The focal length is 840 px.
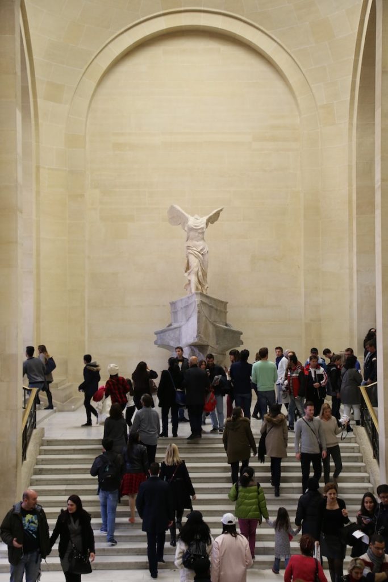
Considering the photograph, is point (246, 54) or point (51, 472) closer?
point (51, 472)

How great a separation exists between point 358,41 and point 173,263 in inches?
271

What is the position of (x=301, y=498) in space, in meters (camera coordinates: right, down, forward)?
(1.24, 2.39, 9.70)

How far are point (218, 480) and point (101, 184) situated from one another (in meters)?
10.3

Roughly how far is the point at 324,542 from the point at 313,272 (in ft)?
38.8

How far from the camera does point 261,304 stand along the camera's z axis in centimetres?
2109

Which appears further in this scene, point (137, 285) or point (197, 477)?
point (137, 285)

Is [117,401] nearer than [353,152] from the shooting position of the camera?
Yes

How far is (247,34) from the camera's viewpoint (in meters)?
21.2

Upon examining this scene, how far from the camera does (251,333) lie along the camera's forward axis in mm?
21047

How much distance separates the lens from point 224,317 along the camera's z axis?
19.4 m

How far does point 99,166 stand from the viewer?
70.0 feet

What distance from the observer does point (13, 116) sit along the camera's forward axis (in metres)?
13.1

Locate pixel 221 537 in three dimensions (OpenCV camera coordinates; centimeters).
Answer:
(27, 247, 845)

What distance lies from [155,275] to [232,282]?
1.95m

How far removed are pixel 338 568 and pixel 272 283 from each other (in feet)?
39.6

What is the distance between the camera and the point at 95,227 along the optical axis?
2120 cm

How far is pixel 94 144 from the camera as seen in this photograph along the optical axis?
70.0 ft

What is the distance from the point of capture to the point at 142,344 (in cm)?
2105

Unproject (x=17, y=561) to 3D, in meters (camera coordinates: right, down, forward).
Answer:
(-1.88, 2.89, 9.00)

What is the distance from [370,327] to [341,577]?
1216 centimetres
